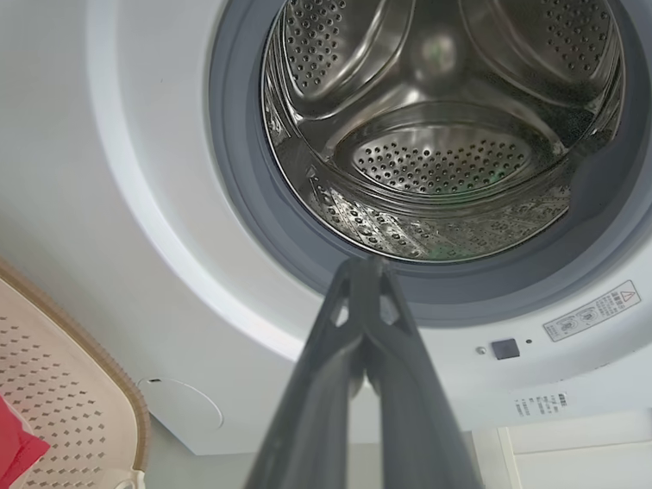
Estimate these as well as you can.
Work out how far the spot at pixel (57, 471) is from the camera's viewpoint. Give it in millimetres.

Estimated at 428 millimetres.

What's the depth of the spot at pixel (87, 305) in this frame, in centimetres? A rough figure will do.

Looks like 46 centimetres.

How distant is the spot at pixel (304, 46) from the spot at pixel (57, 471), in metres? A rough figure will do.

That's roughly 0.62 metres.

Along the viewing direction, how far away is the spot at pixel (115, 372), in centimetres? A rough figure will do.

Maybe 42 centimetres.

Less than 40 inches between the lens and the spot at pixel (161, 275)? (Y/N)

Y.

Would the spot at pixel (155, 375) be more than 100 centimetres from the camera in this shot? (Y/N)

N.

